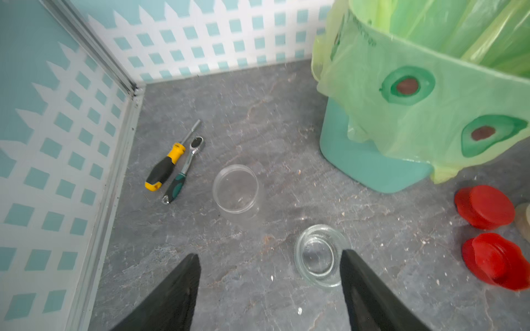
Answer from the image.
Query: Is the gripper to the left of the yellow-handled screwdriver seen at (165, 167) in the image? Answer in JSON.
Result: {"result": false}
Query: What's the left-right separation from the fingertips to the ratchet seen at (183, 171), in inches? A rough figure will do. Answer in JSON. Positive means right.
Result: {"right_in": -7}
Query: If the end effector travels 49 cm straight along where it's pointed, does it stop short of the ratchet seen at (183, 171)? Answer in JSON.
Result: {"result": false}
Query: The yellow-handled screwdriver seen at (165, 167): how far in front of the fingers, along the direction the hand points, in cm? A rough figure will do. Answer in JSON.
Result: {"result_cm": 28}
